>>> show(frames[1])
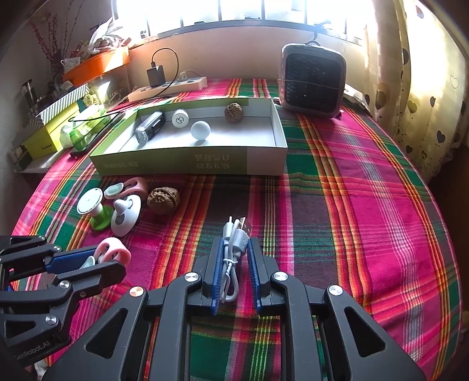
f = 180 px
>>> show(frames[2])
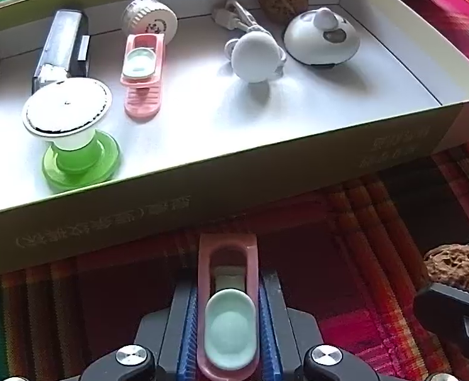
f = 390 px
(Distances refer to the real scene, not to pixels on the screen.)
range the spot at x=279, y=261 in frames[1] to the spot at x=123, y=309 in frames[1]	11 centimetres
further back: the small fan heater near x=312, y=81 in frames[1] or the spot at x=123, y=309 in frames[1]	the small fan heater near x=312, y=81 in frames[1]
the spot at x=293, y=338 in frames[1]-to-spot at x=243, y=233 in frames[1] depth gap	8 centimetres
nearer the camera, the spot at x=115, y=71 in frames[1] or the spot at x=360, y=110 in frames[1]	the spot at x=360, y=110 in frames[1]
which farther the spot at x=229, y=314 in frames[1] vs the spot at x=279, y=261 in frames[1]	the spot at x=279, y=261 in frames[1]
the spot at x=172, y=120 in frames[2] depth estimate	17 centimetres
